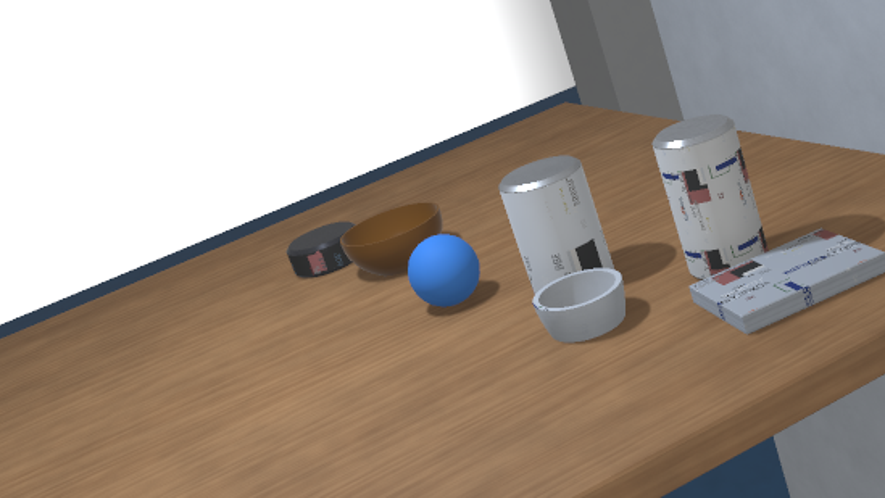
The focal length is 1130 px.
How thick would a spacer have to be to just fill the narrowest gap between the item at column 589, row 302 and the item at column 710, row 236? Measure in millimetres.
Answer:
58
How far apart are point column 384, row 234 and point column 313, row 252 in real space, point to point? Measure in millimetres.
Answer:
81
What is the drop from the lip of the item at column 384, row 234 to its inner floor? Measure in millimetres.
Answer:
43
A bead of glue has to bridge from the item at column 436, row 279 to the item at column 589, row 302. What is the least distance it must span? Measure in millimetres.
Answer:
109
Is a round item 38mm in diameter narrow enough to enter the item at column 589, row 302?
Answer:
yep
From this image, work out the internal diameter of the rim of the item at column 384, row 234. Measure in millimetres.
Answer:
107
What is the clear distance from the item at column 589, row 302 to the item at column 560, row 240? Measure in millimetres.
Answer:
16
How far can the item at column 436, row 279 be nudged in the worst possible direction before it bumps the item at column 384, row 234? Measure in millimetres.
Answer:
86
